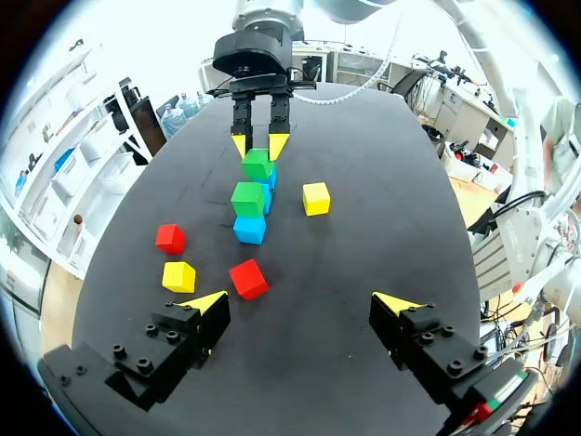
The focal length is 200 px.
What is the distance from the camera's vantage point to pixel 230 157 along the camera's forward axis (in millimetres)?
353

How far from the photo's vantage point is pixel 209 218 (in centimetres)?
27.2

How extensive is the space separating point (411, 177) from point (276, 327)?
0.328 m

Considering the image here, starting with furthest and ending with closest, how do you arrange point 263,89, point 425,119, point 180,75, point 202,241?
point 425,119, point 180,75, point 202,241, point 263,89

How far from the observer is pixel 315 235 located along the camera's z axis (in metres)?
0.248

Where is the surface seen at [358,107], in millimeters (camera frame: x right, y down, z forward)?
(190, -319, 473)

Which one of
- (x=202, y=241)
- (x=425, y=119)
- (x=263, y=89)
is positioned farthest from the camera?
(x=425, y=119)

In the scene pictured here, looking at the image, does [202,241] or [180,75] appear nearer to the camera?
[202,241]

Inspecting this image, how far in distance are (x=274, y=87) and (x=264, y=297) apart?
24.2 centimetres

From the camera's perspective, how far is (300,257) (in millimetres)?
231

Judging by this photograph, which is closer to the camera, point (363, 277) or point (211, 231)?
point (363, 277)

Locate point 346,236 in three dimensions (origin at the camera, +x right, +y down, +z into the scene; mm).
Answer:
(72, 24, 244)

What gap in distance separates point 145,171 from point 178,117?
1728mm

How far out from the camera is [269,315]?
0.633 ft

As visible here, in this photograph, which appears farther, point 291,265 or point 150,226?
point 150,226

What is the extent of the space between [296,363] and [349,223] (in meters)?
0.186

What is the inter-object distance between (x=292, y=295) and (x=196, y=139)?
41.5cm

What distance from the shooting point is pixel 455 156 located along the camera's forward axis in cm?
126.9

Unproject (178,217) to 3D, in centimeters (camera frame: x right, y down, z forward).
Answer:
(-18.1, -0.3, 27.8)

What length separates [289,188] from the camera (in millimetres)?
297

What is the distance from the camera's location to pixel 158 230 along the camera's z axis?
0.265 meters

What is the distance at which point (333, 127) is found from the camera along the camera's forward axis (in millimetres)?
400

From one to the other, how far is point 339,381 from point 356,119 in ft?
1.692
